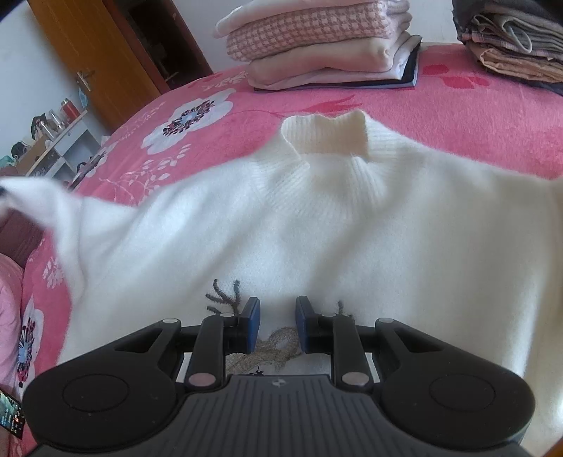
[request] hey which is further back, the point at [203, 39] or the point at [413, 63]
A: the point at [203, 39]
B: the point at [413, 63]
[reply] A: the point at [203, 39]
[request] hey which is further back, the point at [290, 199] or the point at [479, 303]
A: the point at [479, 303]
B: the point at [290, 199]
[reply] B: the point at [290, 199]
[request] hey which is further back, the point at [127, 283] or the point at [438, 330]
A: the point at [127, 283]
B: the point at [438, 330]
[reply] A: the point at [127, 283]
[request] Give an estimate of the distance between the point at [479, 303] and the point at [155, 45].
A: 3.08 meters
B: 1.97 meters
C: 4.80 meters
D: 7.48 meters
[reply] A: 3.08 meters
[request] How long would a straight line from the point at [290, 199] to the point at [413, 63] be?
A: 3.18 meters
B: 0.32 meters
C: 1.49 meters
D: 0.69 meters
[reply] B: 0.32 meters
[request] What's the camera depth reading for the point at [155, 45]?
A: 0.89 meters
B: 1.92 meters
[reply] B: 1.92 meters
